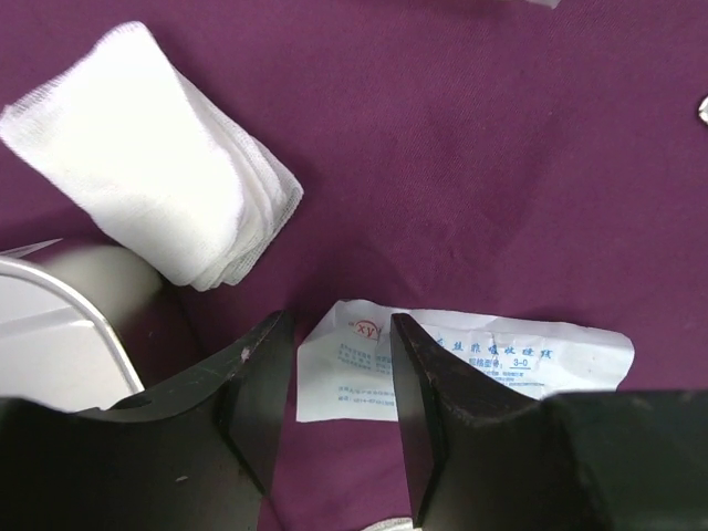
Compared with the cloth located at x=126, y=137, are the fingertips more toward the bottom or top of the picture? bottom
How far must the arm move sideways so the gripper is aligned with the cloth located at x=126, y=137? left: 5.8 centimeters
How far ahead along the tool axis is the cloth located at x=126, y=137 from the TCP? around 2.2 centimeters
